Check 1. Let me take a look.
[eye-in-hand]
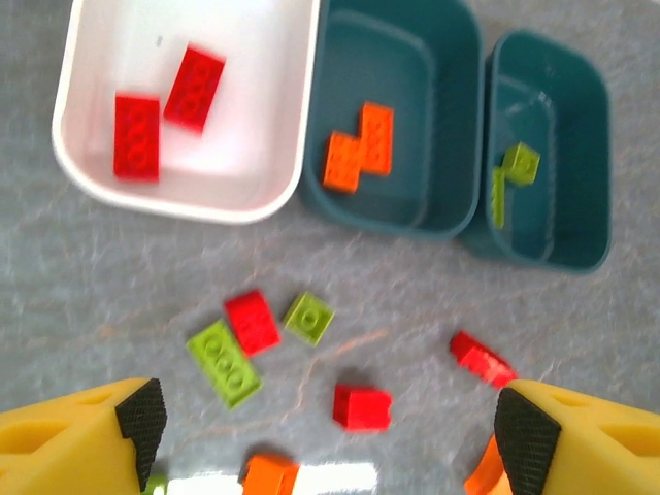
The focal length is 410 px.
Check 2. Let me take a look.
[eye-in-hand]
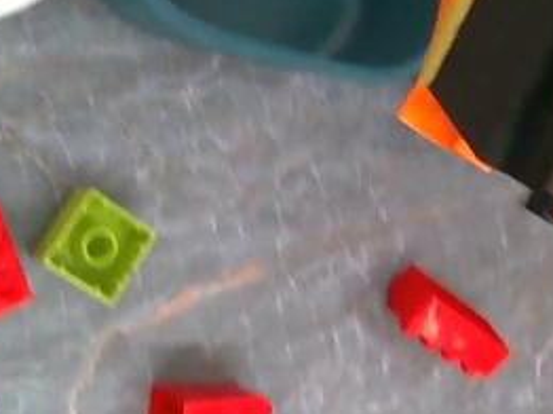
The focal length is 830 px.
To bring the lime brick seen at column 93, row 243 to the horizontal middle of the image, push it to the right.
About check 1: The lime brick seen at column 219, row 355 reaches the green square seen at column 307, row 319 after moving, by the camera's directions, 7.0 centimetres to the right, 2.5 centimetres up and 2.0 centimetres forward.
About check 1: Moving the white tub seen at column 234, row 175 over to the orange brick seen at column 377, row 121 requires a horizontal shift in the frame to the right.
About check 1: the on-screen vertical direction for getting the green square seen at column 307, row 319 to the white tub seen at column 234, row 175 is up
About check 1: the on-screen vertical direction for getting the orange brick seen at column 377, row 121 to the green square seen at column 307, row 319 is down
